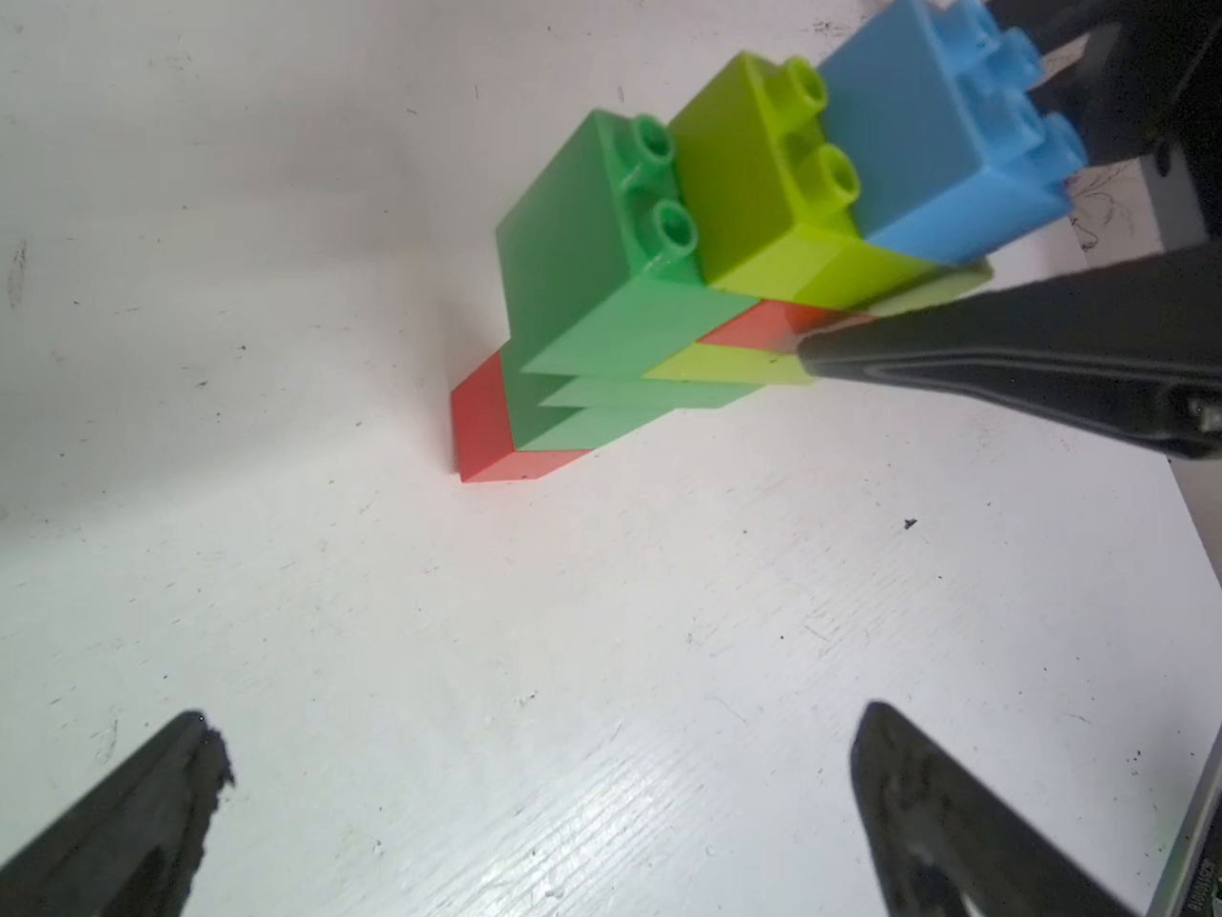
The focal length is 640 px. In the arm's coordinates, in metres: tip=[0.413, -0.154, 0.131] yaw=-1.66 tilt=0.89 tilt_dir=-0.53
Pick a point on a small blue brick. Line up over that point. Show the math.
Small blue brick: pixel (964, 165)
Going straight down, the gripper lands at: (355, 667)
Error right in the picture ≈ 0.039 m
Error up in the picture ≈ 0.073 m
Picture right, in the arm's axes = (cos(yaw), sin(yaw)) = (cos(-1.66), sin(-1.66)) = (-0.089, -0.996)
Picture up, in the arm's axes = (-sin(yaw), cos(yaw)) = (0.996, -0.089)
Move = error right · picture right + error up · picture up = 0.039 · (-0.089, -0.996) + 0.073 · (0.996, -0.089) = (0.069, -0.045) m
New position = tip + move = (0.413, -0.154) + (0.069, -0.045) = (0.482, -0.199) m
Distance to move = √(0.069² + (-0.045)²) = 0.082 m
Lined up to begin with (within 0.02 m)? 0.082 ≥ 0.02, so no
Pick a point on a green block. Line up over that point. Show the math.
Green block: pixel (609, 300)
Going straight down, the gripper lands at: (355, 667)
Error right in the picture ≈ 0.004 m
Error up in the picture ≈ 0.061 m
Picture right, in the arm's axes = (cos(yaw), sin(yaw)) = (cos(-1.66), sin(-1.66)) = (-0.089, -0.996)
Picture up, in the arm's axes = (-sin(yaw), cos(yaw)) = (0.996, -0.089)
Move = error right · picture right + error up · picture up = 0.004 · (-0.089, -0.996) + 0.061 · (0.996, -0.089) = (0.060, -0.009) m
New position = tip + move = (0.413, -0.154) + (0.060, -0.009) = (0.473, -0.163) m
Distance to move = √(0.060² + (-0.009)²) = 0.061 m
Lined up to begin with (within 0.02 m)? 0.061 ≥ 0.02, so no
